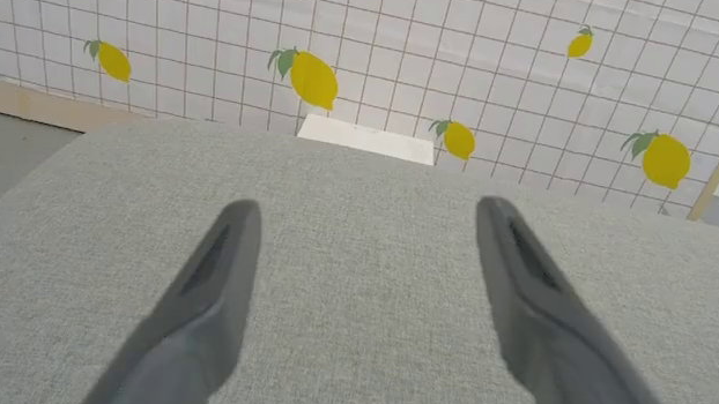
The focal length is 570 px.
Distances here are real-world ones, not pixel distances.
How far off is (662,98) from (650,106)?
2.1 centimetres

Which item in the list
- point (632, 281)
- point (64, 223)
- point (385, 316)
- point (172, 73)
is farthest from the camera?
point (172, 73)

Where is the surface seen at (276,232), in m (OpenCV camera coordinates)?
(-0.050, 0.018, 0.341)

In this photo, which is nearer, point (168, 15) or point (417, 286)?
point (417, 286)

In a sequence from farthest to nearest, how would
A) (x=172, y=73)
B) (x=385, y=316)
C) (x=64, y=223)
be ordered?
(x=172, y=73) > (x=64, y=223) > (x=385, y=316)

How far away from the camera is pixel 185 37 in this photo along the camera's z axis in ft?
3.017

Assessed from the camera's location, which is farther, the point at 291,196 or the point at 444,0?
the point at 444,0

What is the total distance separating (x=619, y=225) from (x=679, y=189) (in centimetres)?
65.3

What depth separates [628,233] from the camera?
40.9 cm

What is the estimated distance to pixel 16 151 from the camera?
3.246 feet

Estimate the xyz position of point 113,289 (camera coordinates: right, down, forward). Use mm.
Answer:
(-123, 43, 281)

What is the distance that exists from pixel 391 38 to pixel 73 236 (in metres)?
0.671

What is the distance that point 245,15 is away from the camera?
88.9 cm

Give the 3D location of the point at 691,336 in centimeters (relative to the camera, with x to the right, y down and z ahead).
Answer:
(18.4, 7.5, 32.0)

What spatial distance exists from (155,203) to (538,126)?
2.410 feet

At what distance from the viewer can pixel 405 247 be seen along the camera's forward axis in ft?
1.147

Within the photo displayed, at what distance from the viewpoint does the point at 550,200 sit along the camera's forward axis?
1.432ft

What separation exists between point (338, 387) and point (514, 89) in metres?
0.753

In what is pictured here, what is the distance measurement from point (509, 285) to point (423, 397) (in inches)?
6.62

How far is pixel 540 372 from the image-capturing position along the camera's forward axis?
0.093m

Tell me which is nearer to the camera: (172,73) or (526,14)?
(526,14)

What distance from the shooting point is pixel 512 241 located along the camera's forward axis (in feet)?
0.368

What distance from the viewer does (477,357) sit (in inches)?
11.12
